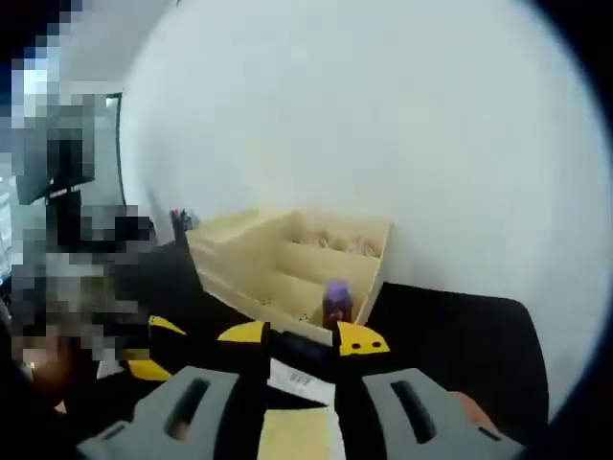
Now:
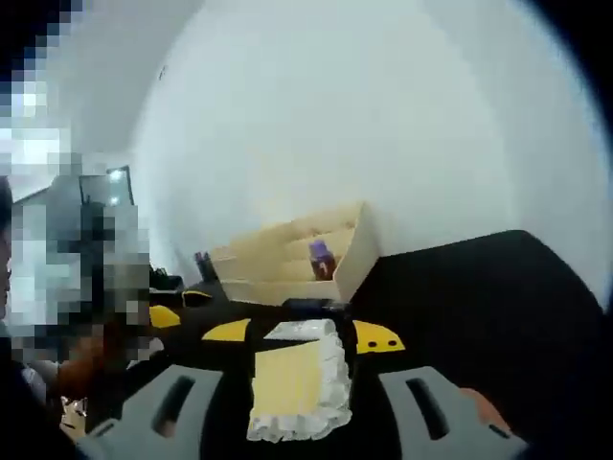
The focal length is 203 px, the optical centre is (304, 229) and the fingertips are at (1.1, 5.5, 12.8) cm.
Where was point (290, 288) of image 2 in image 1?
[287, 323]
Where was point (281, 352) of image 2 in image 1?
[290, 415]
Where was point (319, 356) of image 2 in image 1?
[328, 433]
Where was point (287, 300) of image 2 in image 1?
[284, 333]
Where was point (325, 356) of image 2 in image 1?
[334, 437]
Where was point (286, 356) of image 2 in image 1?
[296, 423]
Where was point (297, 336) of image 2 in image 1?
[301, 393]
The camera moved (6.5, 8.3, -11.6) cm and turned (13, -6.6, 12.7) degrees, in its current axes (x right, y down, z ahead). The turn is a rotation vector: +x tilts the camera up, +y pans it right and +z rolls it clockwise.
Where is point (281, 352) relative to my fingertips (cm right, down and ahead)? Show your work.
Match in image 1: (290, 415)
Lens distortion: too large to triangulate
Estimated depth ≈ 21.2 cm
Right of the camera ≈ -2.8 cm
Down from the camera ≈ 14.8 cm
Offset = (right, down, depth) - fingertips = (-2.8, 14.8, 21.2) - (1.1, 5.5, 12.8) = (-3.9, 9.3, 8.4) cm
If I closed now, would that point be between the fingertips? no
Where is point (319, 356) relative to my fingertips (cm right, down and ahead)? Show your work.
Match in image 1: (328, 433)
Lens distortion: too large to triangulate
Estimated depth ≈ 17.9 cm
Right of the camera ≈ 1.6 cm
Down from the camera ≈ 13.1 cm
Offset = (right, down, depth) - fingertips = (1.6, 13.1, 17.9) - (1.1, 5.5, 12.8) = (0.5, 7.6, 5.1) cm
If I closed now, would that point be between the fingertips? no
